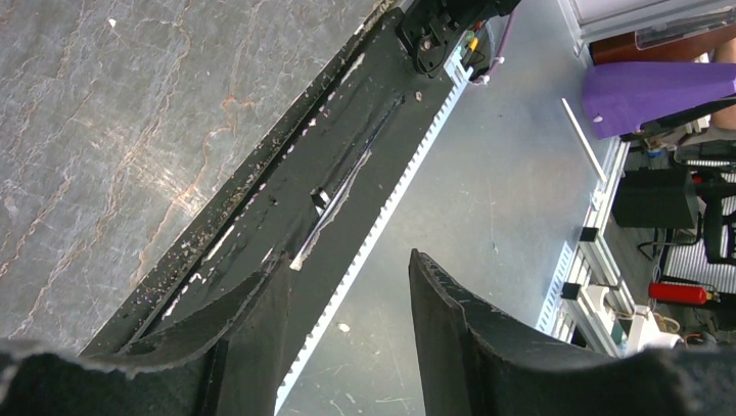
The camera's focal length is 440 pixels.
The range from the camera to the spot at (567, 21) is 73 cm.
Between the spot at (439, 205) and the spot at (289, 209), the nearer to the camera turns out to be the spot at (289, 209).
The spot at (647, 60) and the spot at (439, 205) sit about 54 cm from each other.
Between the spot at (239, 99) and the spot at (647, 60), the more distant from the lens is the spot at (647, 60).
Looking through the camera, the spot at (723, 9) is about 69 cm away.
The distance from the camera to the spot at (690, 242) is 362 cm.
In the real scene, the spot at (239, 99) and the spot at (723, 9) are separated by 76 cm, point to point.
